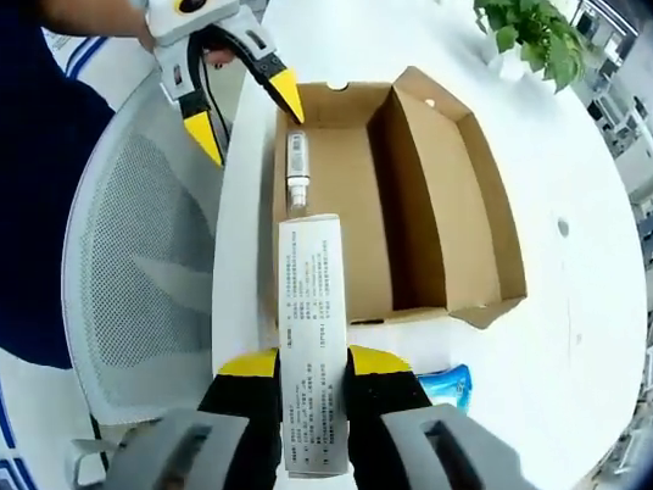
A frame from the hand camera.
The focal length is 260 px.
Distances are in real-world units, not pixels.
Input: Give an estimate of the distance between the point at (329,450) and the point at (405,123). Tell me briefly.
Output: Roughly 31.8cm in a straight line.
Input: What distance separates the point at (329,450) from the camera? Tell me briefly.
Output: Maybe 8.3cm.
Input: Distance of the point at (291,343) from the lens? Tell me briefly.
Output: Somewhere near 9.9cm.
Input: what's the real distance the point at (414,433) to the point at (210,368)
Answer in a sentence.
Output: They're about 30.7cm apart.
Input: Distance of the point at (291,343) relative to the point at (419,65)? Answer in a sentence.
Output: It comes to 59.8cm.
